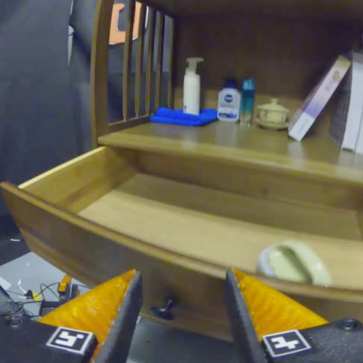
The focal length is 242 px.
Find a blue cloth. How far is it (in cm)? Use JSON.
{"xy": [183, 117], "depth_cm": 57.0}
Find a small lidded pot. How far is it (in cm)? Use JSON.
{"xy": [272, 114], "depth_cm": 54.3}
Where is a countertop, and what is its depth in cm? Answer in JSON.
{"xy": [260, 149], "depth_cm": 40.4}
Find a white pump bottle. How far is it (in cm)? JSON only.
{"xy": [192, 86], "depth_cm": 58.3}
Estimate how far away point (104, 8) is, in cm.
31.7
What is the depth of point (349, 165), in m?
0.340
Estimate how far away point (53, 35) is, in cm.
81.8
